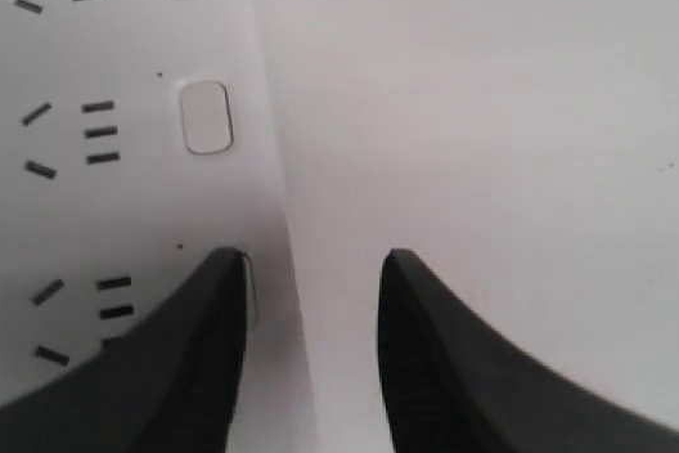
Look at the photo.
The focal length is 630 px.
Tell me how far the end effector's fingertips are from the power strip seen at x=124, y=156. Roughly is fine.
approximately 0.07 metres
